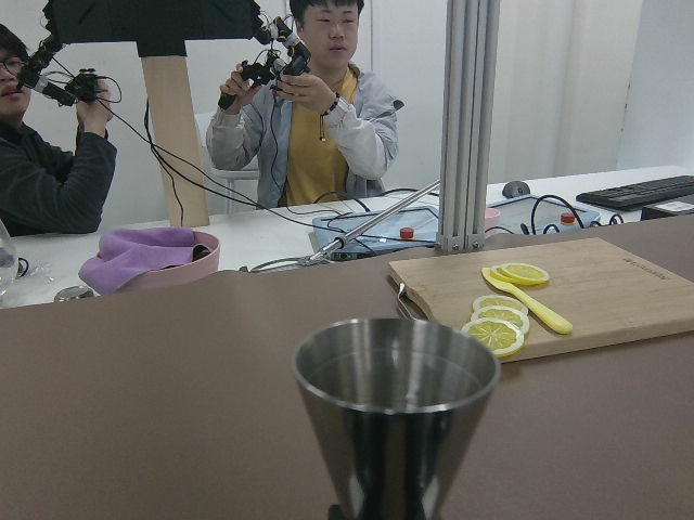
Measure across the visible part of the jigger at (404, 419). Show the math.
True size ~ 5.0 cm
Endpoints: (310, 419), (478, 419)
Size in pixels = 478 - 310 = 168 px
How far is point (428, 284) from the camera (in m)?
0.612
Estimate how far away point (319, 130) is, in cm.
141.3
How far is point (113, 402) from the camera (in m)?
0.448
